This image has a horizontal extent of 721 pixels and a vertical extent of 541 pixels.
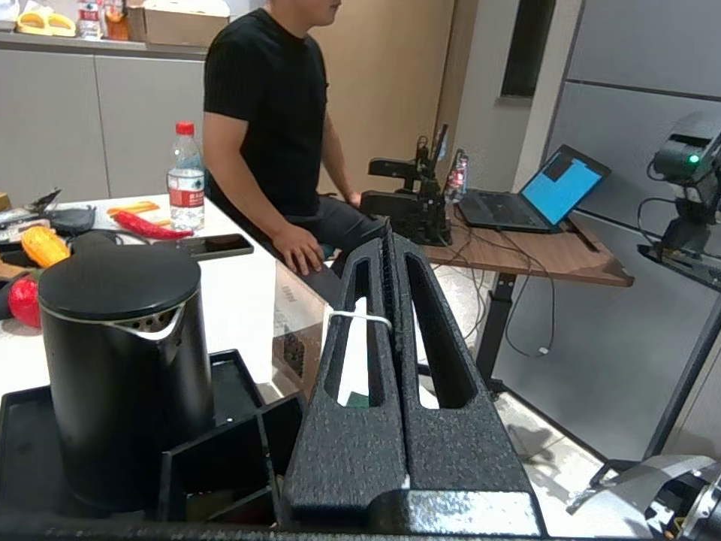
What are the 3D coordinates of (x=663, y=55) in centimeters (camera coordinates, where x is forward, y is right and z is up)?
(123.0, 76.3, 54.1)

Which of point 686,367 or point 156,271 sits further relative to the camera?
point 686,367

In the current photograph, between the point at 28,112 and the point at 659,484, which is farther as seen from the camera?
the point at 28,112

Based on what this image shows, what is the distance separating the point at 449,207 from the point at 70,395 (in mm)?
1109

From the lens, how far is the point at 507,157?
10.823 ft

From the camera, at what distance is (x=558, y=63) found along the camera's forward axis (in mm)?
1467

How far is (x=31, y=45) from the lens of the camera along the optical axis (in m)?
1.646

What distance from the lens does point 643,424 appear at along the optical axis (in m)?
1.379

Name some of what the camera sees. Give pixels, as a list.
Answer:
- thin white string [378, 319]

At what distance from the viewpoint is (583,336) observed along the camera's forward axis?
1493 millimetres

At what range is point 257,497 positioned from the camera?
1.014ft

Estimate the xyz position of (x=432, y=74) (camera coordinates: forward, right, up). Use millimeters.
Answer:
(2623, 386, 1065)

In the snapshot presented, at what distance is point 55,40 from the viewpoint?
1.682 meters

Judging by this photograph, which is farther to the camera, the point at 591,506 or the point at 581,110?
the point at 581,110

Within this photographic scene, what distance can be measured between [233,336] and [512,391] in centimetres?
138.8

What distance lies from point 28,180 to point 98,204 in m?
1.039

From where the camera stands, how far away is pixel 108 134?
1868mm

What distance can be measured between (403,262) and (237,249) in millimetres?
797
